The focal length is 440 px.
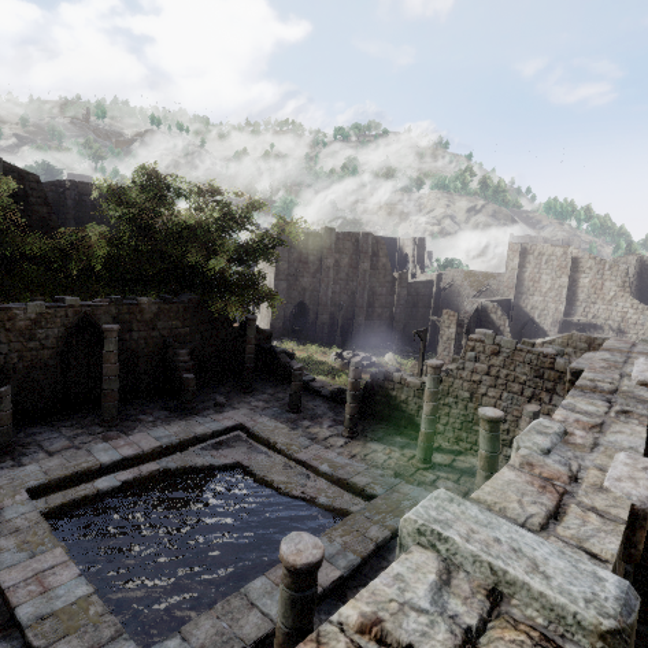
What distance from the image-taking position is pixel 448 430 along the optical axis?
18.6 meters

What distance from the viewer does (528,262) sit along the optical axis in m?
45.3

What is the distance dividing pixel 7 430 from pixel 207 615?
412 inches

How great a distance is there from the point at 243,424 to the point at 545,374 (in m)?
11.9

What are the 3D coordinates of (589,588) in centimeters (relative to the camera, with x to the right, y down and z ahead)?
(92, 90, 156)

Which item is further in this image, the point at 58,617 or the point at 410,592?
the point at 58,617

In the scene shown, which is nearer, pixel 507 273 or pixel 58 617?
pixel 58 617

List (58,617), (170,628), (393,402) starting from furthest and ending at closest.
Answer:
(393,402)
(170,628)
(58,617)

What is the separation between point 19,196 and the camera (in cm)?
2748

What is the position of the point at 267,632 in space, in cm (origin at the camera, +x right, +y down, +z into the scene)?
(-107, 596, 918)

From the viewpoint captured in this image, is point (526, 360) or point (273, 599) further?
point (526, 360)

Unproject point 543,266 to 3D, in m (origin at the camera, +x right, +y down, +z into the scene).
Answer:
(22.86, -6.06, 44.43)

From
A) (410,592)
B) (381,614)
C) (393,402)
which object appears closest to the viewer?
(381,614)

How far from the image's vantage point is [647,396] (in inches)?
157

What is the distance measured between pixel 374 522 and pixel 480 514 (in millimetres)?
11640

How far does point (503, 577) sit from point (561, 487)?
1026mm

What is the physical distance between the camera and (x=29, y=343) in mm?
17703

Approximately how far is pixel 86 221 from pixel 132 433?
2768 cm

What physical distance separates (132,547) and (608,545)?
12.7 meters

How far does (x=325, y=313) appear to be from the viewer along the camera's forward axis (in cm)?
4673

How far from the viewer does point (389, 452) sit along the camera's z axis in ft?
58.0

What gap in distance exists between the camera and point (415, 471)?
16.3 metres

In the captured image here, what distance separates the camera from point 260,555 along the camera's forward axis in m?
12.0
